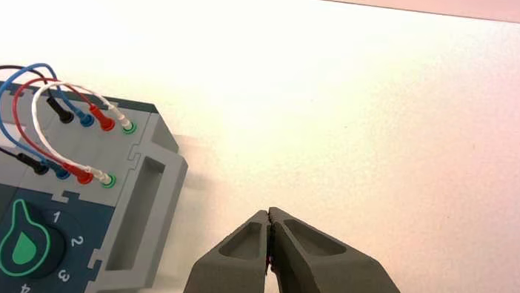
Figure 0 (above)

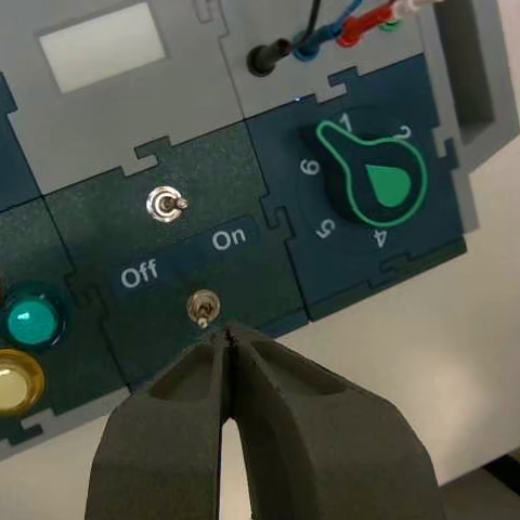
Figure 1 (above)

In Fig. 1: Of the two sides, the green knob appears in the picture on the right.
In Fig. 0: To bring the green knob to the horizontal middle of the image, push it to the right.
